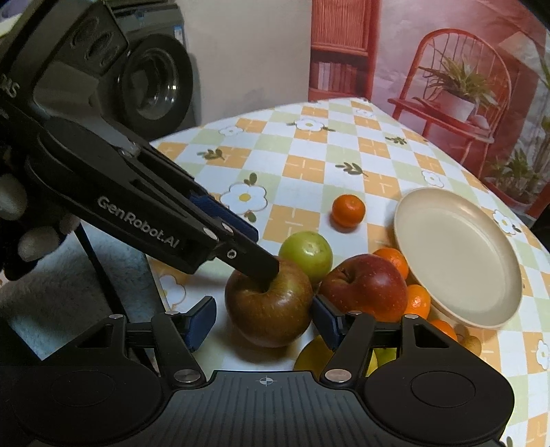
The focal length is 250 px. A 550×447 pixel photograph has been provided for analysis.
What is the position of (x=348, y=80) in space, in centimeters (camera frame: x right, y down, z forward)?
(28.1, -52.2, 69.1)

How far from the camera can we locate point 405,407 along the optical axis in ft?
0.132

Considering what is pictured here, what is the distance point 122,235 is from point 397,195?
1.081ft

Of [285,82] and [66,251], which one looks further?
[285,82]

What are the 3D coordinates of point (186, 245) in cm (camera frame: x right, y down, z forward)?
(-2.9, 0.2, 9.5)

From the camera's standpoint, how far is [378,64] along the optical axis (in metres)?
0.612

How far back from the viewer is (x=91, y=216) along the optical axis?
0.074m

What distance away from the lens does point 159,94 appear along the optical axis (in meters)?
1.008

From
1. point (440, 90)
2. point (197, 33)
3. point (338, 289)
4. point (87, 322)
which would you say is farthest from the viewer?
point (197, 33)

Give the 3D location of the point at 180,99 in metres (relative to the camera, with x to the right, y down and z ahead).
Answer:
(-0.386, -0.658, 1.033)

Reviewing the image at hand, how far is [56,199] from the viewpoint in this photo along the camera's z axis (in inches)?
2.57

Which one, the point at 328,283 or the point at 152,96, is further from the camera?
the point at 152,96

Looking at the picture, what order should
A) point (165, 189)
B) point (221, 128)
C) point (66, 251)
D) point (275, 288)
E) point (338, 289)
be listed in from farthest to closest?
point (221, 128)
point (66, 251)
point (338, 289)
point (275, 288)
point (165, 189)

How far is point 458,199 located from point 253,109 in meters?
1.130

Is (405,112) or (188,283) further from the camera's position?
(405,112)

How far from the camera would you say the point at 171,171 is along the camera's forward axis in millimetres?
159

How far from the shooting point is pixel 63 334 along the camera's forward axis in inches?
7.21

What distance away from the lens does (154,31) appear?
72.5 centimetres

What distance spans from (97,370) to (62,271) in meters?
0.249

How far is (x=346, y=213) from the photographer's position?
256 mm

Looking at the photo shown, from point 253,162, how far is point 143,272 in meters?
0.208

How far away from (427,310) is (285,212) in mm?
180

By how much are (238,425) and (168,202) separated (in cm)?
8.1
